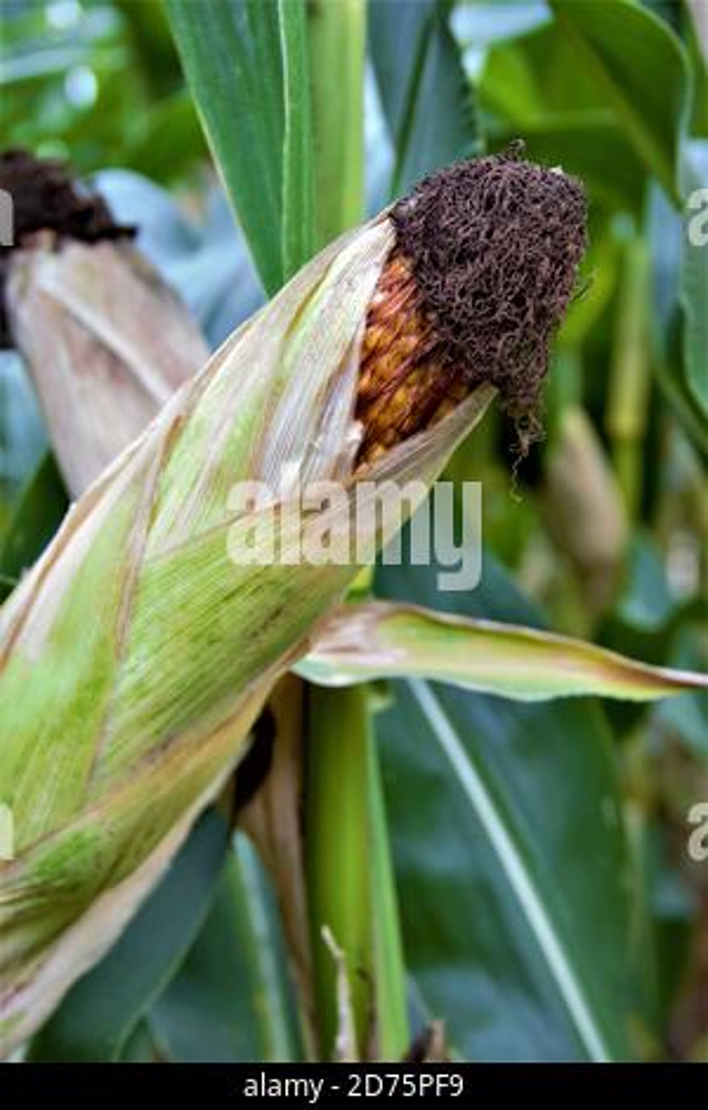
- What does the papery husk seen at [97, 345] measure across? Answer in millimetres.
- Maybe 59 mm.
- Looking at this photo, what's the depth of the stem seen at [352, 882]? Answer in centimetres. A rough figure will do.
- The stem seen at [352, 882] sits about 69 cm away.
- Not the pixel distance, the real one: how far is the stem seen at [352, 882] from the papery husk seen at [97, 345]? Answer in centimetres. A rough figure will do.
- Just about 20 cm.
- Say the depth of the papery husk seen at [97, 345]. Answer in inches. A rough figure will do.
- Maybe 30 in.
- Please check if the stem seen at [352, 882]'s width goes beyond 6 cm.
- no
